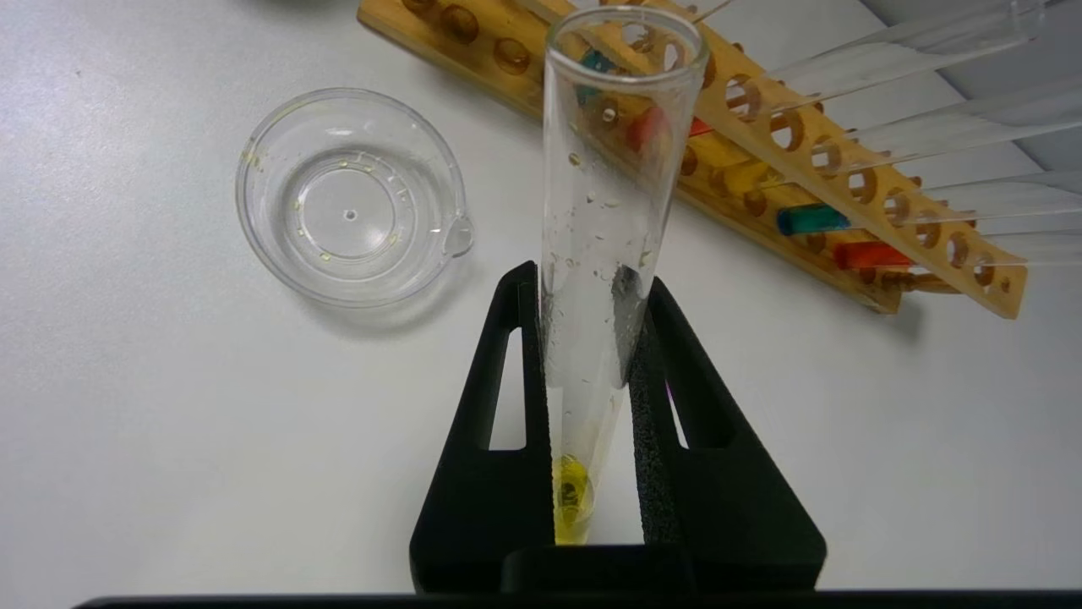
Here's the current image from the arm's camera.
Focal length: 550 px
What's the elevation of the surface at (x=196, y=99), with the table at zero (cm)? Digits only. 0
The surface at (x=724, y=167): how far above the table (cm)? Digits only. 2
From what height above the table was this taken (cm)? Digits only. 27
